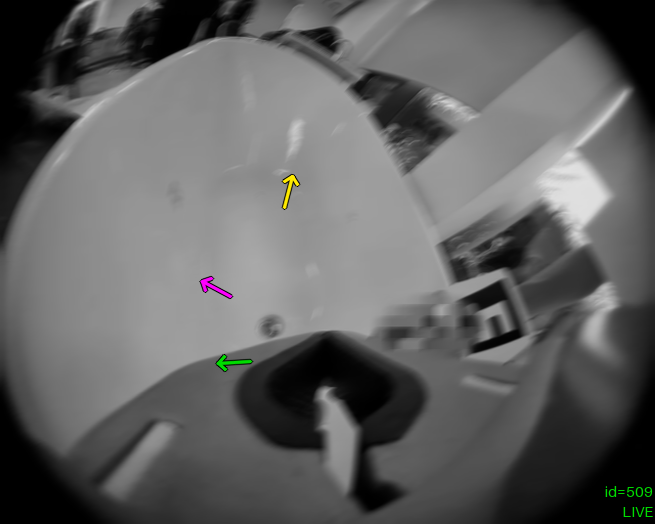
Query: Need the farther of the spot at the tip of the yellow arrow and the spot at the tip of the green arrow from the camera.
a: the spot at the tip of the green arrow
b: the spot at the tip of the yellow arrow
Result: b
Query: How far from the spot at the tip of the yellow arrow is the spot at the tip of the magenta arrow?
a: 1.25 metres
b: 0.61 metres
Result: b
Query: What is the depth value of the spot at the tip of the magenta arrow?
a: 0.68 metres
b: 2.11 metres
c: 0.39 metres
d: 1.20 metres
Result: c
